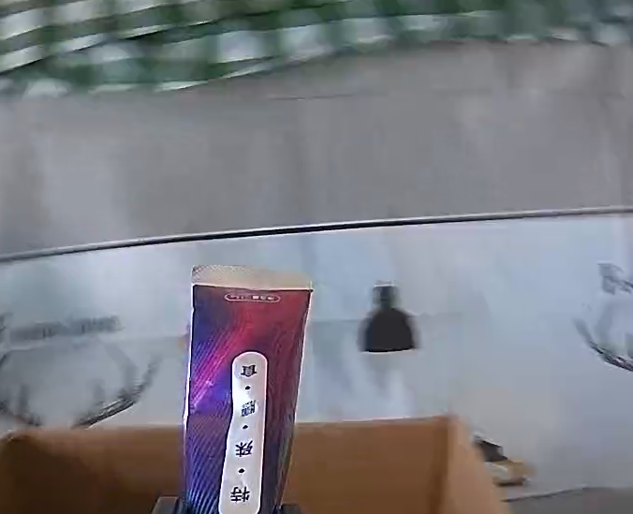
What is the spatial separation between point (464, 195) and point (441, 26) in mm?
170

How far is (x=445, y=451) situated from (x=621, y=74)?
50.7 cm

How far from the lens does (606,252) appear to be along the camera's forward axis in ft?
2.236

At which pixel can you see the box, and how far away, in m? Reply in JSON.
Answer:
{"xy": [473, 503], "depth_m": 0.347}

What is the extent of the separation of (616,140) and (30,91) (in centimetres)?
59.2

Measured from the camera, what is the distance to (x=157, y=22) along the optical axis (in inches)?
24.99

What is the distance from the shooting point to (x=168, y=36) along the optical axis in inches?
25.02

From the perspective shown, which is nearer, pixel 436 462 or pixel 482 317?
pixel 436 462

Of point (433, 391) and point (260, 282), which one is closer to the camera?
point (260, 282)

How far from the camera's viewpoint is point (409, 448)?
40.0 cm

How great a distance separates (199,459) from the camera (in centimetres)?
11.5

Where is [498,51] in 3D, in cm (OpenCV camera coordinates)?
(18.9, -21.3, 68.5)

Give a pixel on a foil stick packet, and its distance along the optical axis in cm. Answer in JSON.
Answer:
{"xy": [245, 400], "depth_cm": 11.4}

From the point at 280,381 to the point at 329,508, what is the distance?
321 mm

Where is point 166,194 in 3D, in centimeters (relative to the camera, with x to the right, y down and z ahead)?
(-14.0, -6.1, 64.9)

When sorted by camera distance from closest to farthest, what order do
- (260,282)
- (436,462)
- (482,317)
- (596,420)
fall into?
1. (260,282)
2. (436,462)
3. (596,420)
4. (482,317)

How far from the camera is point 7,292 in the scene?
0.631 m

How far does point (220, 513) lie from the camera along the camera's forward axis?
4.47 inches

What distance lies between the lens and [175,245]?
0.649m
